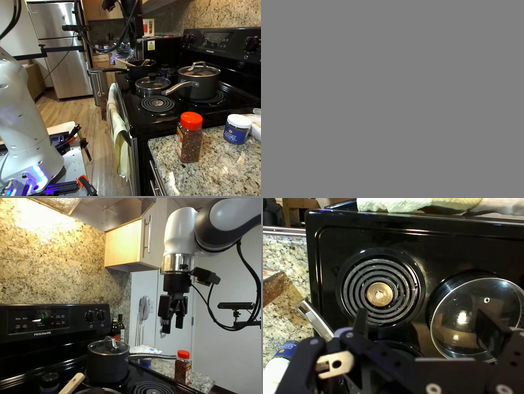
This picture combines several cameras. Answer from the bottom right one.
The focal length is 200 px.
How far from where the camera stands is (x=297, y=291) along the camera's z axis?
0.47 metres

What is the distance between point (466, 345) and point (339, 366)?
44.6cm

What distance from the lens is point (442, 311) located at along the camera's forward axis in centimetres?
45.4

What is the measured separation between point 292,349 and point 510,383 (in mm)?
516

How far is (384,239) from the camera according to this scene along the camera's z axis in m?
0.38

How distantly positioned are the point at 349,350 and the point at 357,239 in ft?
1.00

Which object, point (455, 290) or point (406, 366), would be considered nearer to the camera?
point (406, 366)

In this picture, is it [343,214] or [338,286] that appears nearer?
[343,214]

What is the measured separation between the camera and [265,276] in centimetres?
39.4

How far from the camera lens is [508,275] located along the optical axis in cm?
42.4

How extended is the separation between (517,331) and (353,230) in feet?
1.05

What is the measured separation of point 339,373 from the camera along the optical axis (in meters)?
0.11

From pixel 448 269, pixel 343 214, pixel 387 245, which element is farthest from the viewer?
pixel 448 269

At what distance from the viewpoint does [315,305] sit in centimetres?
41.5

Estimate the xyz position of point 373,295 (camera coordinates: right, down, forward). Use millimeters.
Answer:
(-42, -1, 405)

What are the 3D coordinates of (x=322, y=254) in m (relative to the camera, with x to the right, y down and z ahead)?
(-0.137, -0.080, 0.382)

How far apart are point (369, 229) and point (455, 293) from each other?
21.5 cm

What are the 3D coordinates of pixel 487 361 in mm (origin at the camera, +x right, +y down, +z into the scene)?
(212, 148, 462)

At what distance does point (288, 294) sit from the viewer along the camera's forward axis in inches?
18.50

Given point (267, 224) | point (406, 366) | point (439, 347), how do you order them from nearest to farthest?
point (406, 366) < point (439, 347) < point (267, 224)

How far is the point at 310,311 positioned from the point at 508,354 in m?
0.28

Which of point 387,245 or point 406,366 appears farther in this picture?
point 387,245

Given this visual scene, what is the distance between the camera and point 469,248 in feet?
1.30
